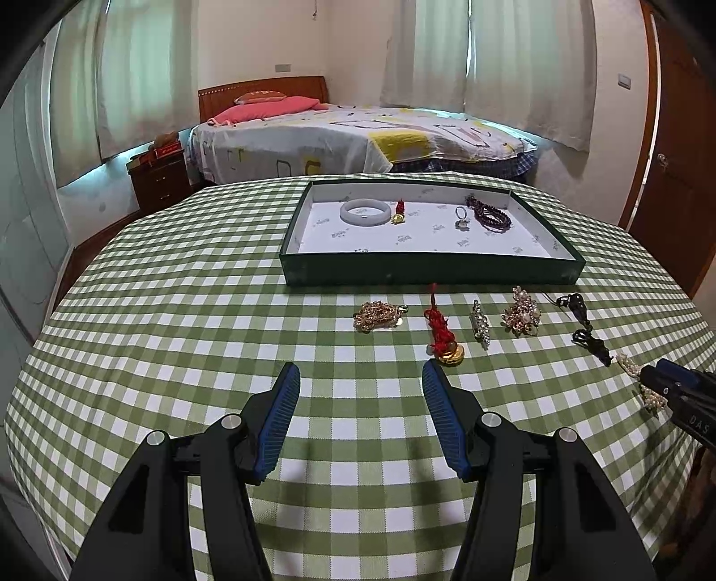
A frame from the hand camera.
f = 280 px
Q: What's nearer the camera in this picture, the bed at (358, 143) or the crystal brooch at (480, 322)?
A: crystal brooch
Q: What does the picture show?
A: A two-fingered gripper faces a table in a bedroom, with jewellery and small trinkets lying in and in front of a shallow box.
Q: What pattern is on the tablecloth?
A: It has a green and white checked pattern.
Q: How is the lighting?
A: Soft indoor daylight, fairly even
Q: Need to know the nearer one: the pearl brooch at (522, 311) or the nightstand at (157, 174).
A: pearl brooch
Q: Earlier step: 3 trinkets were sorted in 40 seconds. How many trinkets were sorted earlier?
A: 3 trinkets were sorted.
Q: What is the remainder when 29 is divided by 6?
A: The remainder is 5.
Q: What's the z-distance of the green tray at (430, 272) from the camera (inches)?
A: 9.6
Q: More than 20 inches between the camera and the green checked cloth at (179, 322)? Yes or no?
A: No
